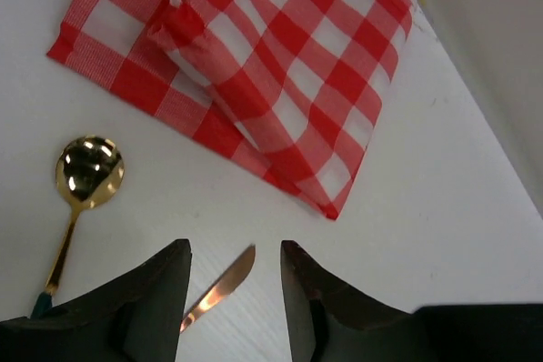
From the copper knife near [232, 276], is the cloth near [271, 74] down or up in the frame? up
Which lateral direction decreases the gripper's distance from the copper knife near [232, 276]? left
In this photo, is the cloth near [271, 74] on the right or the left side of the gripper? right
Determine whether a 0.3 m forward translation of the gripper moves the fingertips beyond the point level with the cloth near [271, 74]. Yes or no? yes
